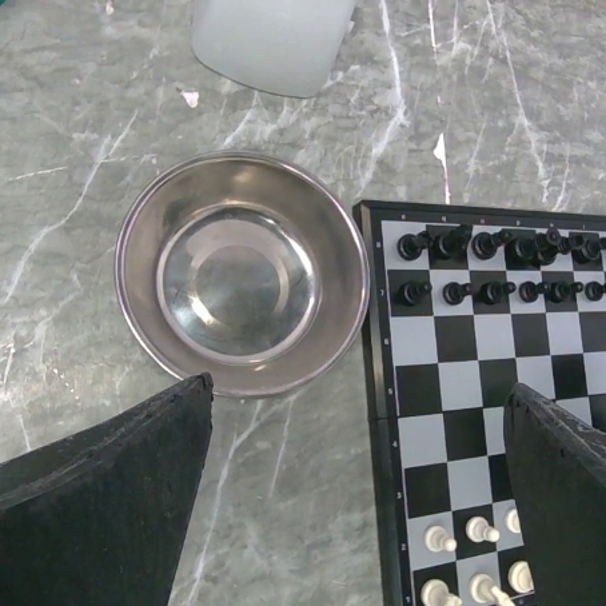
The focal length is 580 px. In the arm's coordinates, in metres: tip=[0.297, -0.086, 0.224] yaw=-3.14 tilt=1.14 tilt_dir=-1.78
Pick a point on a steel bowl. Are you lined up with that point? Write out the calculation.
Steel bowl: pixel (242, 274)
Where the gripper would land, going straight down: (220, 419)
Error right in the image ≈ 0.006 m
Error up in the image ≈ 0.087 m
Image right, in the arm's axes = (cos(yaw), sin(yaw)) = (cos(-3.14), sin(-3.14)) = (-1.000, -0.002)
Image up, in the arm's axes = (-sin(yaw), cos(yaw)) = (0.002, -1.000)
Move = error right · image right + error up · image up = 0.006 · (-1.000, -0.002) + 0.087 · (0.002, -1.000) = (-0.006, -0.087) m
Target = tip + move = (0.297, -0.086) + (-0.006, -0.087) = (0.291, -0.173) m
Distance to move = √((-0.006)² + (-0.087)²) = 0.087 m
Lined up (within 0.02 m)? 0.087 ≥ 0.02, so no
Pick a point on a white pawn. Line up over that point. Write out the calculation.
White pawn: pixel (442, 601)
Where the gripper would land, going straight down: (220, 419)
Error right in the image ≈ 0.139 m
Error up in the image ≈ -0.108 m
Image right, in the arm's axes = (cos(yaw), sin(yaw)) = (cos(-3.14), sin(-3.14)) = (-1.000, -0.002)
Image up, in the arm's axes = (-sin(yaw), cos(yaw)) = (0.002, -1.000)
Move = error right · image right + error up · image up = 0.139 · (-1.000, -0.002) + (-0.108) · (0.002, -1.000) = (-0.139, 0.108) m
Target = tip + move = (0.297, -0.086) + (-0.139, 0.108) = (0.158, 0.022) m
Distance to move = √((-0.139)² + 0.108²) = 0.176 m
Lined up before the move (within 0.02 m)? 0.176 ≥ 0.02, so no
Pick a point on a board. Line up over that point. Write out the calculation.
Board: pixel (587, 350)
Where the gripper would land, going straight down: (220, 419)
Error right in the image ≈ 0.266 m
Error up in the image ≈ 0.059 m
Image right, in the arm's axes = (cos(yaw), sin(yaw)) = (cos(-3.14), sin(-3.14)) = (-1.000, -0.002)
Image up, in the arm's axes = (-sin(yaw), cos(yaw)) = (0.002, -1.000)
Move = error right · image right + error up · image up = 0.266 · (-1.000, -0.002) + 0.059 · (0.002, -1.000) = (-0.266, -0.060) m
Target = tip + move = (0.297, -0.086) + (-0.266, -0.060) = (0.031, -0.146) m
Distance to move = √((-0.266)² + (-0.060)²) = 0.273 m
Lined up before the move (within 0.02 m)? 0.273 ≥ 0.02, so no
